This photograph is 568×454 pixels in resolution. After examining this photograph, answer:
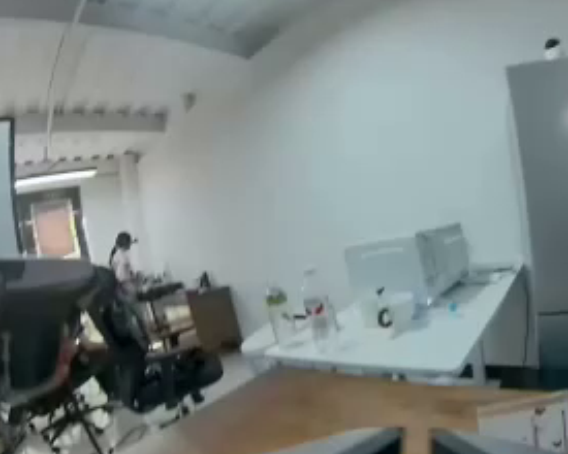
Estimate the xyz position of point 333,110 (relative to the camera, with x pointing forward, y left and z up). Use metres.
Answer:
(2.102, -0.296, 0.791)

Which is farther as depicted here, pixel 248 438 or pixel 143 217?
pixel 143 217

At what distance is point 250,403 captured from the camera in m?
0.65

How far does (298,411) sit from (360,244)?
2.042ft

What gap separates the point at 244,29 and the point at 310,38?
75.8 centimetres

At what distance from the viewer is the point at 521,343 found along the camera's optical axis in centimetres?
107.7

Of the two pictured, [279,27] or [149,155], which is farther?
[149,155]

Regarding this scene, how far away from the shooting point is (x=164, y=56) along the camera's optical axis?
3.14 metres

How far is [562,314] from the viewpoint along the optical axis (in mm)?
690

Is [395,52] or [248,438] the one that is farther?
[395,52]

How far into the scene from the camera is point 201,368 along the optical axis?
1.73 meters

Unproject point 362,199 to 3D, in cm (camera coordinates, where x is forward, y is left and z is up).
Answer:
(195.4, -48.1, 18.4)

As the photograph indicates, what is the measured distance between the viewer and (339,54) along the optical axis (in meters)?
2.04

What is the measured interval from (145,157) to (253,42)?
308.4 cm

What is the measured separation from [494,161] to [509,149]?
0.311 feet

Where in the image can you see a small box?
[529, 426]

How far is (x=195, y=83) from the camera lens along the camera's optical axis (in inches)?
143.71

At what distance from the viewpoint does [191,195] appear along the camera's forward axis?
391.9 cm
